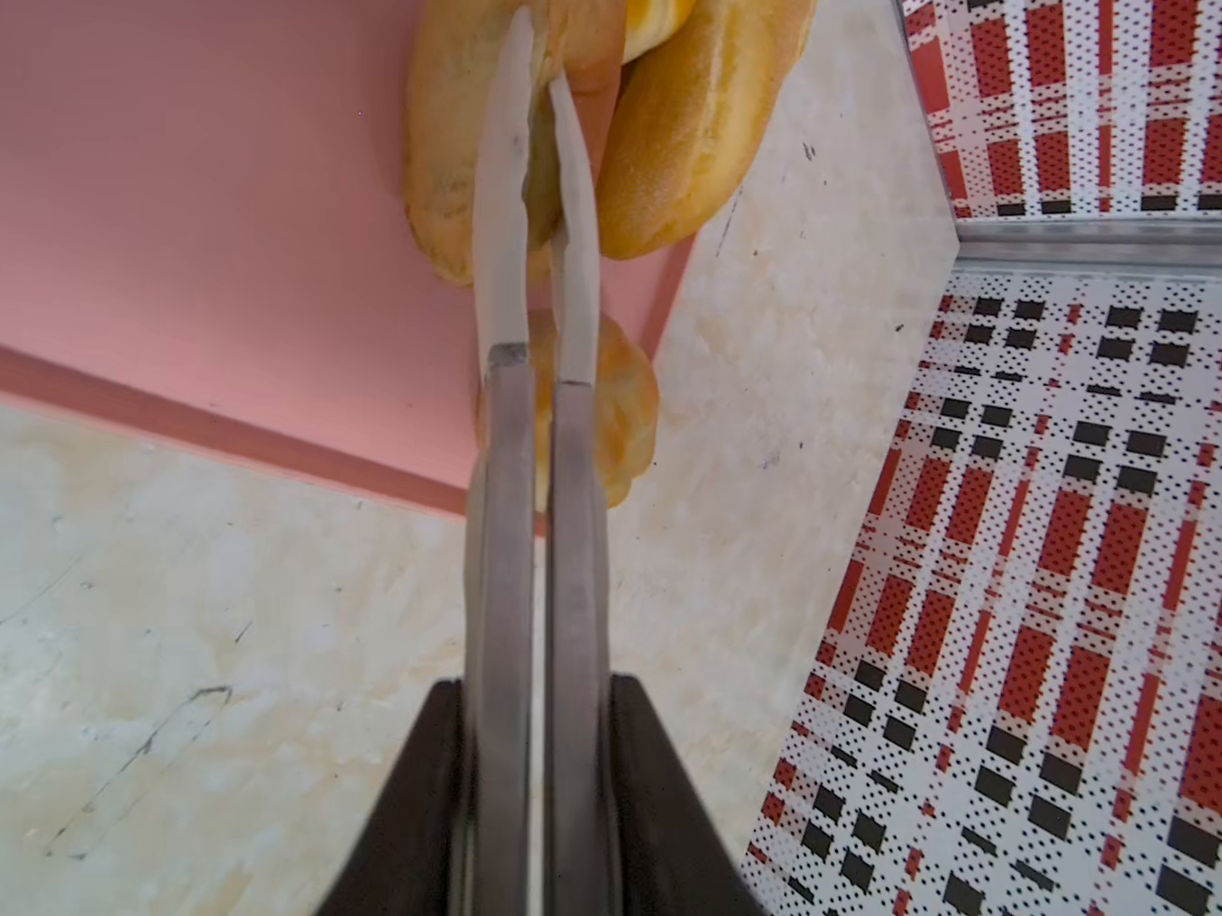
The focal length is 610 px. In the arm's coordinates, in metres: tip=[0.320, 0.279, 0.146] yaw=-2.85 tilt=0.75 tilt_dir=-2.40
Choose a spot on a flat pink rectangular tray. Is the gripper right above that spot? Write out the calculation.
Flat pink rectangular tray: pixel (118, 128)
Where the gripper would land: (250, 489)
Gap right in the image: about -0.028 m
Gap up in the image: about 0.099 m
Image right, in the arm's axes = (cos(yaw), sin(yaw)) = (cos(-2.85), sin(-2.85)) = (-0.958, -0.287)
Image up, in the arm's axes = (-sin(yaw), cos(yaw)) = (0.287, -0.958)
Move = gap right * image right + gap up * image up = -0.028 * (-0.958, -0.287) + 0.099 * (0.287, -0.958) = (0.055, -0.087) m
Goal = tip + move = (0.320, 0.279) + (0.055, -0.087) = (0.375, 0.192) m
Distance to move = sqrt(0.055^2 + (-0.087)^2) = 0.103 m
Lined up (within 0.02 m)? 0.103 >= 0.02, so no
